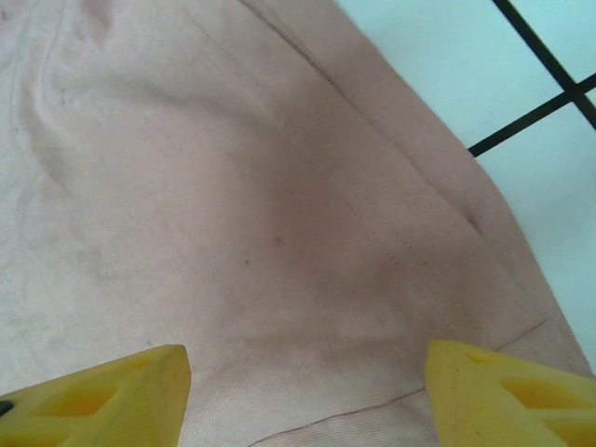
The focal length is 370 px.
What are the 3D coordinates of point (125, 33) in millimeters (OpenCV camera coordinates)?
(-85, -95, 179)

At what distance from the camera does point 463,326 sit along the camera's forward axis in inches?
4.71

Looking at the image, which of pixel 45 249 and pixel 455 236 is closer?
pixel 455 236

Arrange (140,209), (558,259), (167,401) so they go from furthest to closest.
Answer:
(140,209), (558,259), (167,401)

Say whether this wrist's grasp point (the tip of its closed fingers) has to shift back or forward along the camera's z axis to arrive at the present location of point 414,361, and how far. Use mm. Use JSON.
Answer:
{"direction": "forward", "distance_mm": 31}

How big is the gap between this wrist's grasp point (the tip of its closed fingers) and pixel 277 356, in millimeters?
50

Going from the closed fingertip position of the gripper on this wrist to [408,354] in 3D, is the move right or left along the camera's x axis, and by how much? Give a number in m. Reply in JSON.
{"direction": "right", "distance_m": 0.036}

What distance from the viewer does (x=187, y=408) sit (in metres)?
0.151

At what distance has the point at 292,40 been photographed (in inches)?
5.81

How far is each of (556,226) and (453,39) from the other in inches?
2.82

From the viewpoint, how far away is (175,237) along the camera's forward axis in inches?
6.23

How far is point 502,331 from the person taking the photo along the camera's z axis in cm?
11.6

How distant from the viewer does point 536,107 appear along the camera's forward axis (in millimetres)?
118

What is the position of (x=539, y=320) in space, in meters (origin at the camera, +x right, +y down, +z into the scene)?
(0.075, 0.029, 0.113)

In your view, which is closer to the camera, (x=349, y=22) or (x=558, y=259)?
(x=558, y=259)

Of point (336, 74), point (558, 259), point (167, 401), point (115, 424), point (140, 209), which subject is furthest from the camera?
point (140, 209)

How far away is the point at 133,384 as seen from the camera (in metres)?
0.070

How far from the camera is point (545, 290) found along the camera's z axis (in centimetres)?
11.3

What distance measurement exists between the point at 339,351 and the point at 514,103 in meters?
0.103

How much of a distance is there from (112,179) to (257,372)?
113 mm

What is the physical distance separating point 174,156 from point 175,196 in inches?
0.70

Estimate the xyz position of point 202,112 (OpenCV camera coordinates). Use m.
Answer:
(-0.041, -0.050, 0.160)

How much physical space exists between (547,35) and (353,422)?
145 millimetres

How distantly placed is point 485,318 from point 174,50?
0.168 m

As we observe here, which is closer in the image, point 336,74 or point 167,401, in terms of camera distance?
point 167,401

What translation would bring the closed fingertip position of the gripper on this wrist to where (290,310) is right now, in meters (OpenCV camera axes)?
(-0.005, -0.003, 0.046)

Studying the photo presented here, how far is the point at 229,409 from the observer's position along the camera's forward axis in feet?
0.477
